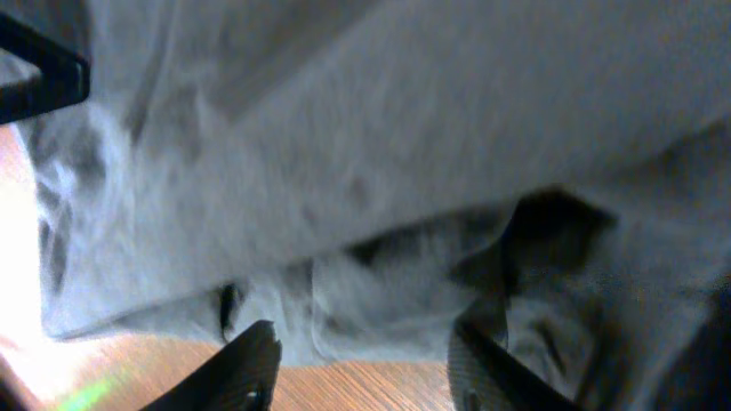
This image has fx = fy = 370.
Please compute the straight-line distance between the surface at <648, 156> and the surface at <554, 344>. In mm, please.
55
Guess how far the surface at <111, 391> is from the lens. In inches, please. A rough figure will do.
9
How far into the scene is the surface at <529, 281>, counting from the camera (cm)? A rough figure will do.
10
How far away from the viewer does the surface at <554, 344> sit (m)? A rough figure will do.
0.10
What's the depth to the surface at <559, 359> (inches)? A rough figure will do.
4
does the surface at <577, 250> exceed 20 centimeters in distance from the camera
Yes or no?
no
